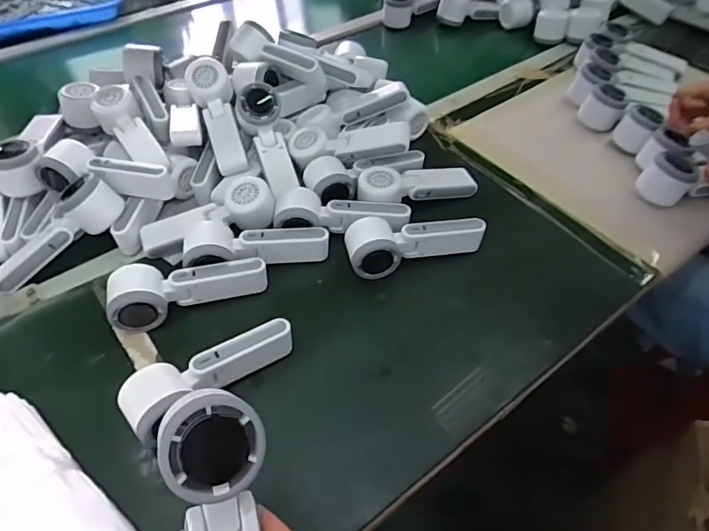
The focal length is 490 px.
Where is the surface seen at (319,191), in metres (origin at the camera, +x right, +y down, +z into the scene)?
(-0.044, -0.094, 0.624)

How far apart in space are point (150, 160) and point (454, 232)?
1.299 ft

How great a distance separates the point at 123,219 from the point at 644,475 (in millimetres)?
757

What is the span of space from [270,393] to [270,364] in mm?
32

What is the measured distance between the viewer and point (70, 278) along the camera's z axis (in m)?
0.595

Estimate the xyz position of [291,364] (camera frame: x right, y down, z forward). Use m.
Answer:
(-0.066, 0.102, 0.512)

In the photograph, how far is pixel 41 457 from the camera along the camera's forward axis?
0.417 meters

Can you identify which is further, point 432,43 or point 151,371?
point 432,43

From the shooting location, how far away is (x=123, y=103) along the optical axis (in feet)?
2.187

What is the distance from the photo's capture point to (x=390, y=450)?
0.446 meters

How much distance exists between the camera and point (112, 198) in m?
0.605

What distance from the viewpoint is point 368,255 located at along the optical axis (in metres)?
0.564

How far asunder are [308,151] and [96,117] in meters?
0.290

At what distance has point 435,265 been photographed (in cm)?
59.5

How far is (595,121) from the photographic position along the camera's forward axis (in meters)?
0.765

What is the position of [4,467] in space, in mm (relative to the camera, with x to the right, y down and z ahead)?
(-290, 167, 408)

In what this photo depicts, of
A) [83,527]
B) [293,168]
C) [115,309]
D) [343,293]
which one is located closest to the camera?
[83,527]

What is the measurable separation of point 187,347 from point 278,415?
0.133 m

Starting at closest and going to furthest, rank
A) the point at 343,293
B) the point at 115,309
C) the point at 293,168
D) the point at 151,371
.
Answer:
the point at 151,371, the point at 115,309, the point at 343,293, the point at 293,168

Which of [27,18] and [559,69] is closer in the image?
[559,69]

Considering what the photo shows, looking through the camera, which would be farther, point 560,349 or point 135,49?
point 135,49

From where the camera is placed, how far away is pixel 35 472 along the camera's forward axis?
0.407 metres

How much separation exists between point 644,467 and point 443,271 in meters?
0.410
